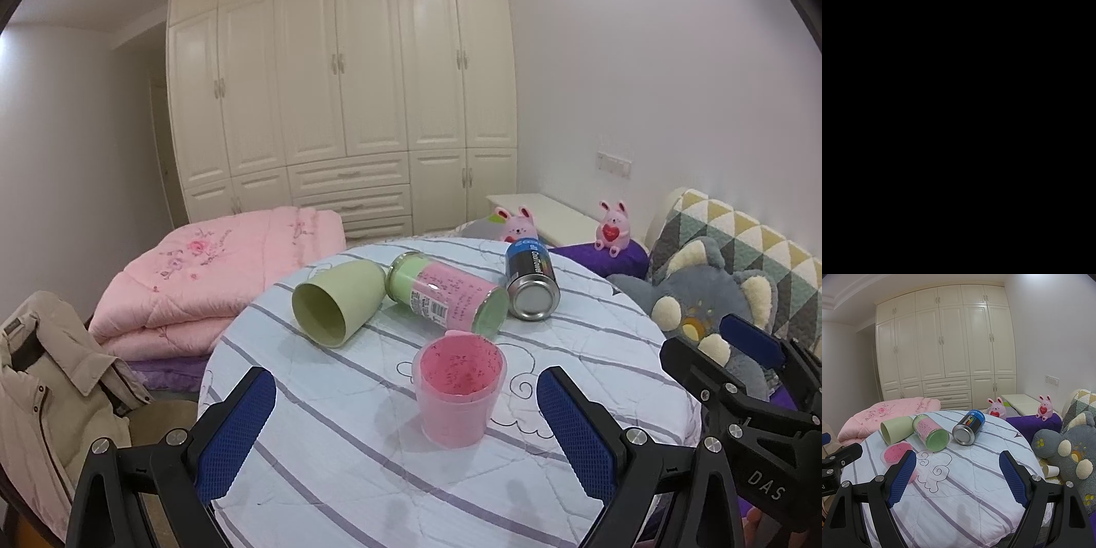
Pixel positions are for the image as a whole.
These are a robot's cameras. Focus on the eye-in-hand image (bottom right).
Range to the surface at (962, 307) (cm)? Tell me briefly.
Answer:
Looking through the camera, the surface at (962, 307) is about 162.7 cm away.
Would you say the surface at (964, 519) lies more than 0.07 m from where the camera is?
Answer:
yes
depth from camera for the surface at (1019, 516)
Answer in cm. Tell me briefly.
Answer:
The distance between the lens and the surface at (1019, 516) is 13.4 cm.
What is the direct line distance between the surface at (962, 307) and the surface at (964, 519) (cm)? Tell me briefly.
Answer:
The 3D distance between the surface at (962, 307) and the surface at (964, 519) comes to 237.4 cm.
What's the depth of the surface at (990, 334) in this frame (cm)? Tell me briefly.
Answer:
The camera sees the surface at (990, 334) at a depth of 178.9 cm.
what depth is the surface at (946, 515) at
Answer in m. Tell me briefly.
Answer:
From the lens, the surface at (946, 515) is about 0.151 m away.
